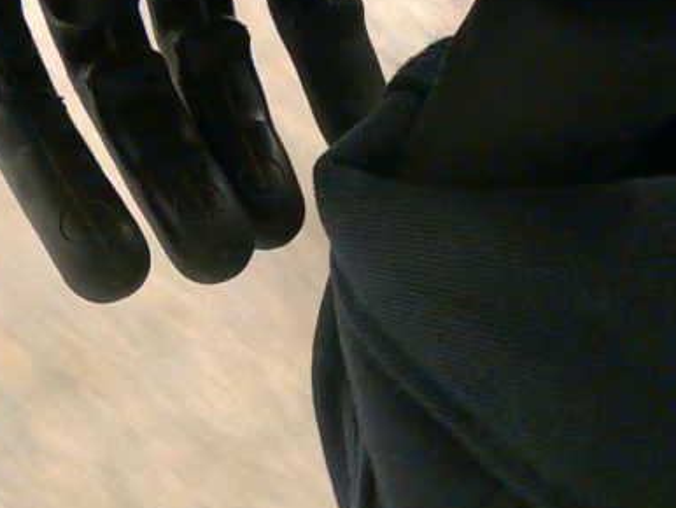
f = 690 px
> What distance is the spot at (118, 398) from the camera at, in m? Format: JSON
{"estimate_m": 0.705}
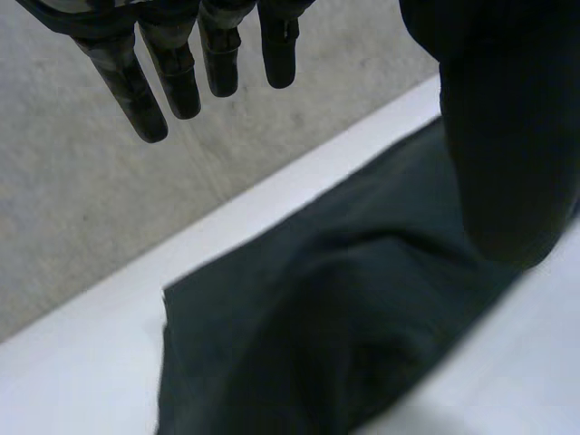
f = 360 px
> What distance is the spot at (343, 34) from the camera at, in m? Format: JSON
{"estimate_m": 0.732}
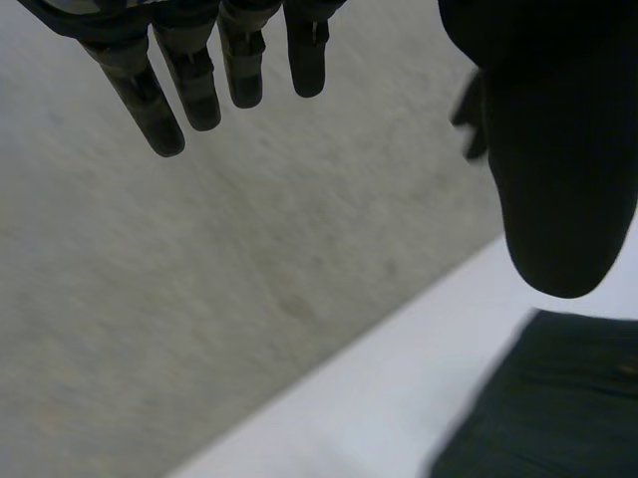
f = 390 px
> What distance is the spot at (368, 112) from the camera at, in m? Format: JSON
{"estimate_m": 0.690}
